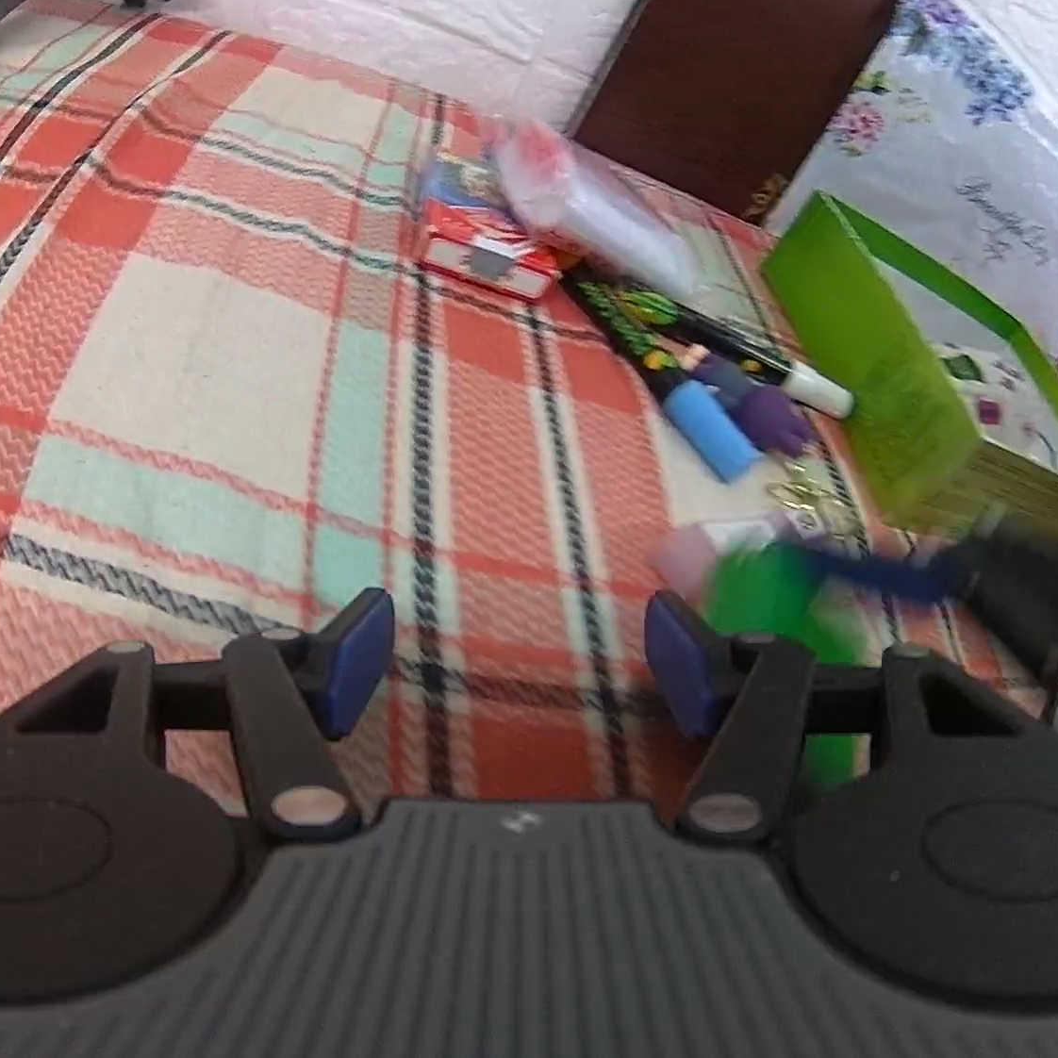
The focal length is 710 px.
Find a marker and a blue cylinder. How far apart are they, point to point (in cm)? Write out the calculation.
Marker: at (724, 347), depth ≈ 31.5 cm
Blue cylinder: at (710, 437), depth ≈ 26.3 cm
Offset in the image plane ≈ 4.7 cm
Depth offset = 31.5 - 26.3 = 5.2 cm
Straight-line distance = √(offset in the image plane² + depth offset²) = √(4.7² + 5.2²) = 7.0 cm
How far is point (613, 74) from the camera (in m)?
0.430
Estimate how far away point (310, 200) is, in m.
0.270
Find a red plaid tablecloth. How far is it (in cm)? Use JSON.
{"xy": [158, 361], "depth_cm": 18.6}
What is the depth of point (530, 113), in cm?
46.1
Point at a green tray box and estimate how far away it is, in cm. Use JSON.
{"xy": [875, 333], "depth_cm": 32.9}
